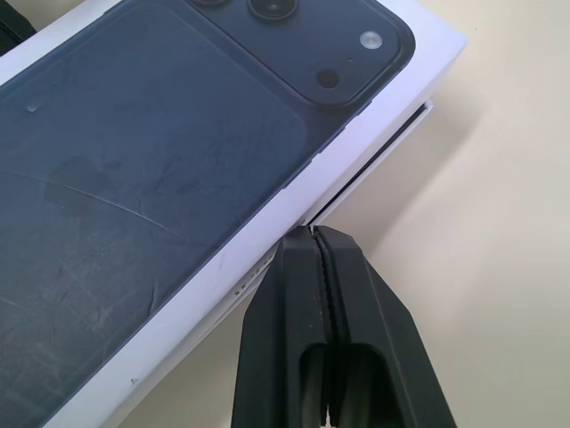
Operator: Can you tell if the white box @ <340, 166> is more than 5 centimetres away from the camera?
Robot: yes
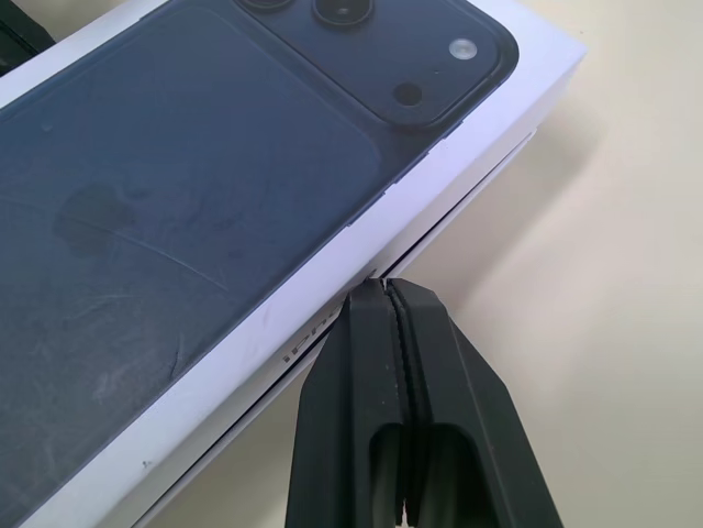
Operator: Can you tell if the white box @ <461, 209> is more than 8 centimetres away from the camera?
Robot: yes
